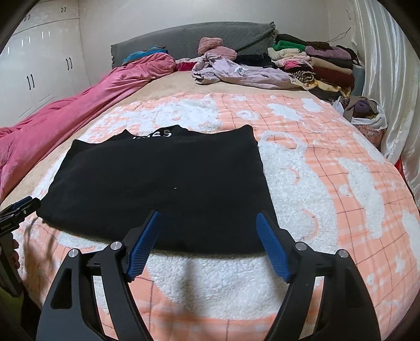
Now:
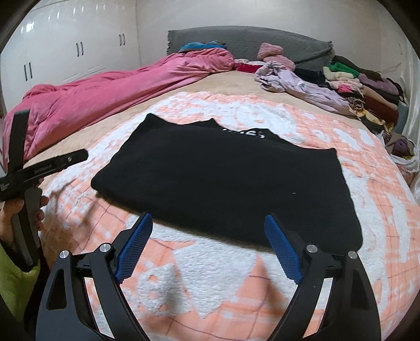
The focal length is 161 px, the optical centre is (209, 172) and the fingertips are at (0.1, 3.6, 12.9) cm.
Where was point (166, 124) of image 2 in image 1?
[87, 146]
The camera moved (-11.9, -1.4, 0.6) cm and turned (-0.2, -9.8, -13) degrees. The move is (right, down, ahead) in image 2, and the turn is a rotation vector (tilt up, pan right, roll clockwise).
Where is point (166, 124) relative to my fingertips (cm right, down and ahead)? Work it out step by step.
In image 1: (87, 146)
Lens distortion: too large to triangulate
Estimated depth: about 33.0 cm
Right of the camera: about -9.3 cm
Down from the camera: about -10.4 cm
From the fingertips = (right, down, depth) - fingertips = (-9.3, -10.4, 33.0) - (0.1, 3.6, 12.9) = (-9.4, -14.0, 20.1) cm
Is that point where the fingertips would close? no
